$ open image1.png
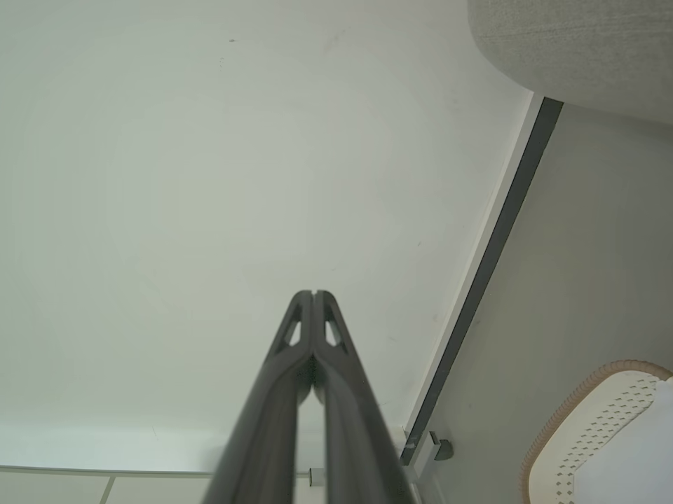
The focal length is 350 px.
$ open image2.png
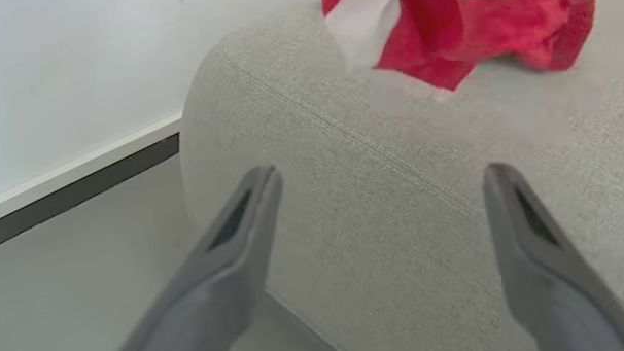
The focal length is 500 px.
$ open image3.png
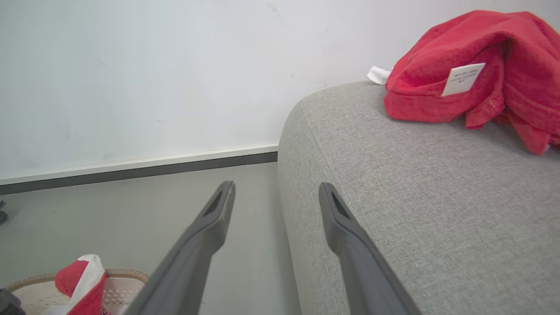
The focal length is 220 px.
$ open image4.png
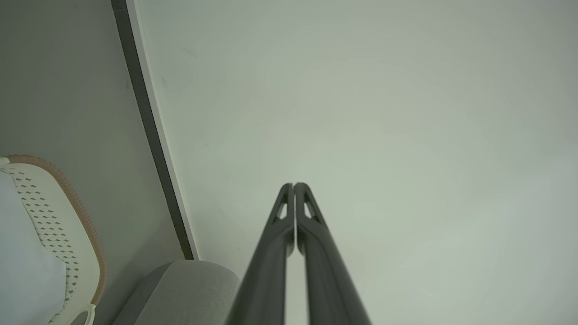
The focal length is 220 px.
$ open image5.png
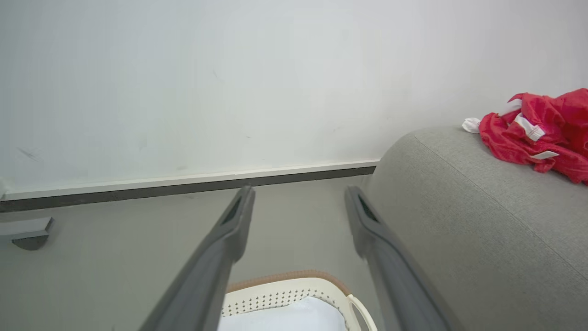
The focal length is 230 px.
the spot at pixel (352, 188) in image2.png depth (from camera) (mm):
399
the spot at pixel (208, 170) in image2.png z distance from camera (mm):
513
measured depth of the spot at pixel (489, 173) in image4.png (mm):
753
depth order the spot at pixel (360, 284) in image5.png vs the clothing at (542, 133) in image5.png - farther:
spot at pixel (360, 284) in image5.png
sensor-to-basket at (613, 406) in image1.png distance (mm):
411
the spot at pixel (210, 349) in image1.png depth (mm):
848
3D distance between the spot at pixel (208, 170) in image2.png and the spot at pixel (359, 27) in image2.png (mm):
290
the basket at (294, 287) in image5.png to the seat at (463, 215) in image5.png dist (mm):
343
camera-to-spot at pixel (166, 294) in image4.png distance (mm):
611
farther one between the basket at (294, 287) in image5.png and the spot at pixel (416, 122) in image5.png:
spot at pixel (416, 122) in image5.png
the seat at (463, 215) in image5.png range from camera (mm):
404
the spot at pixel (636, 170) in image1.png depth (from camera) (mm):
514
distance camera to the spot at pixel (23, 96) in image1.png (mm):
544
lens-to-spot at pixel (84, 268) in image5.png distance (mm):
511
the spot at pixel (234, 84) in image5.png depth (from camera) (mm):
579
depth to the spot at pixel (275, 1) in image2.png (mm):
841
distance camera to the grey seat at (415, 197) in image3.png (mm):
169
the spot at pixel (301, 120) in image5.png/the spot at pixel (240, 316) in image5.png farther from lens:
spot at pixel (301, 120) in image5.png
